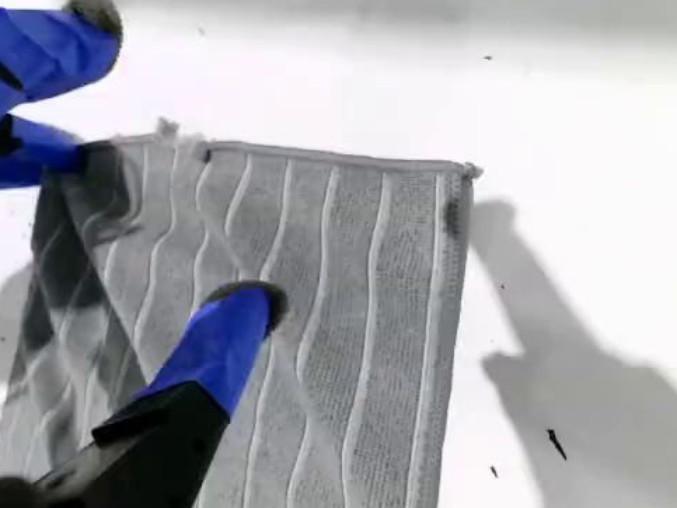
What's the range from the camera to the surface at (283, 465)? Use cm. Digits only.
23.6
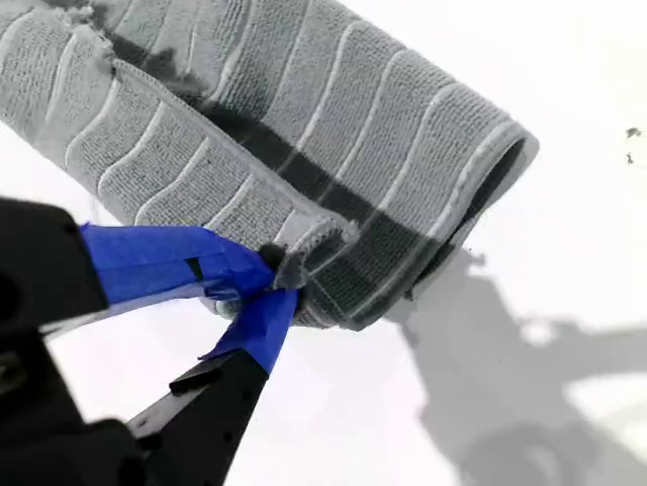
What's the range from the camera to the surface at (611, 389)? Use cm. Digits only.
16.5
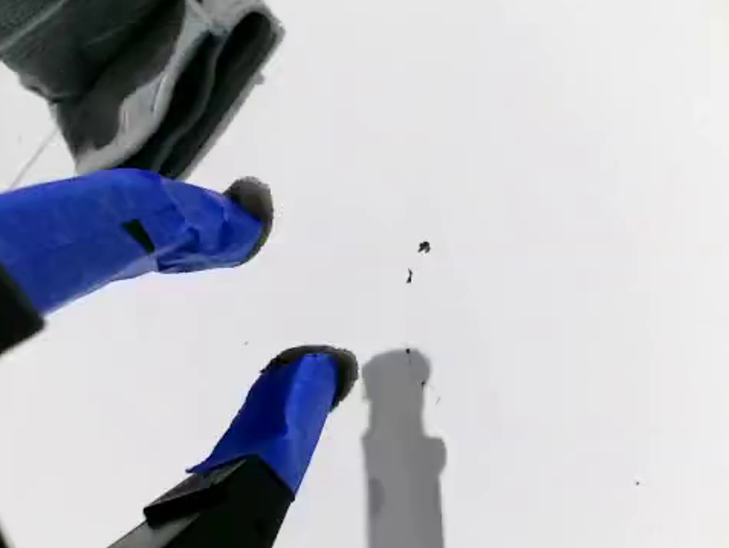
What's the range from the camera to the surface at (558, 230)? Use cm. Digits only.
15.5
